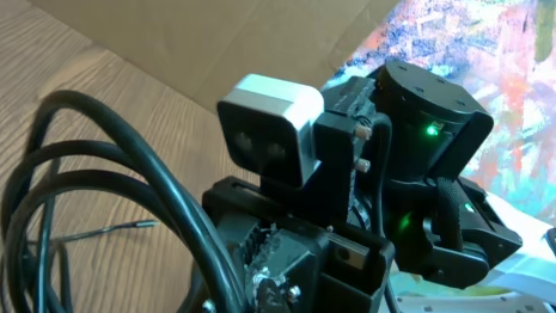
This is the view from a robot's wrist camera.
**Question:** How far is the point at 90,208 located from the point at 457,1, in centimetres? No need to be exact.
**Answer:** 75 centimetres.

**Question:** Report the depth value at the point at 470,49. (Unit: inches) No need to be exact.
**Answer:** 33 inches.

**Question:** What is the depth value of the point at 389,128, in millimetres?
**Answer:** 213 millimetres.

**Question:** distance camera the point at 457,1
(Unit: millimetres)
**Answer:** 772 millimetres.

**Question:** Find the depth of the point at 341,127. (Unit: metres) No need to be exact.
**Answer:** 0.16 metres.

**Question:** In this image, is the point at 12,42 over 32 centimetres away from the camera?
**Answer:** Yes.

